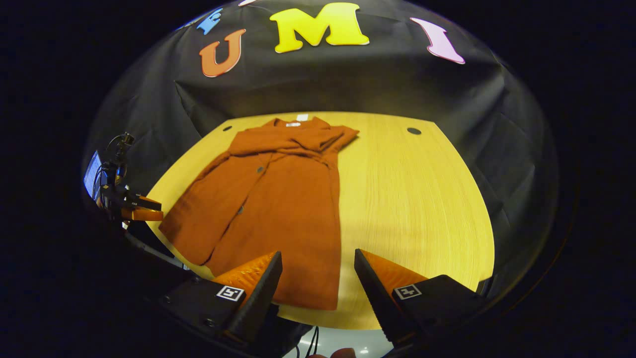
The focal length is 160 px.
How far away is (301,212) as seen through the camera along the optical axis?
28.0 cm

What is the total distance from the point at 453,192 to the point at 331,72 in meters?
0.598

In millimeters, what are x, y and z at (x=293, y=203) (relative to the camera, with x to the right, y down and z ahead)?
(-49, 42, 295)

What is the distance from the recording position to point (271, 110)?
68.1 centimetres

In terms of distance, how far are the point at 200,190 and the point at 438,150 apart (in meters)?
0.702

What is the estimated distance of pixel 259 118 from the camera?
706 millimetres

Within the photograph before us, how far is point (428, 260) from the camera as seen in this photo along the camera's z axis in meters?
0.182

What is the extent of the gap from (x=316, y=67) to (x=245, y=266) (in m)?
0.676

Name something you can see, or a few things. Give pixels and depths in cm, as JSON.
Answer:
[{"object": "garment", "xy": [278, 209], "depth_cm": 28.7}, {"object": "collar", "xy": [318, 123], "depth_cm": 52.7}]

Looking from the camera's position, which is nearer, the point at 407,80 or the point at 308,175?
the point at 308,175

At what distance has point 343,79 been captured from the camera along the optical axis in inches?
19.01

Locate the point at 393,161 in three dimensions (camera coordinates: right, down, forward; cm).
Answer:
(18.6, -6.1, 36.0)

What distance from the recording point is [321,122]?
52.4cm

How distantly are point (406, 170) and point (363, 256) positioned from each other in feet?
0.952

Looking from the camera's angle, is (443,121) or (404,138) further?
(443,121)

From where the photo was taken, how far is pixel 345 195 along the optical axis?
303mm

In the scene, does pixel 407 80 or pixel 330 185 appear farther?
pixel 407 80

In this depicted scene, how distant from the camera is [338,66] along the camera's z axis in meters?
0.431
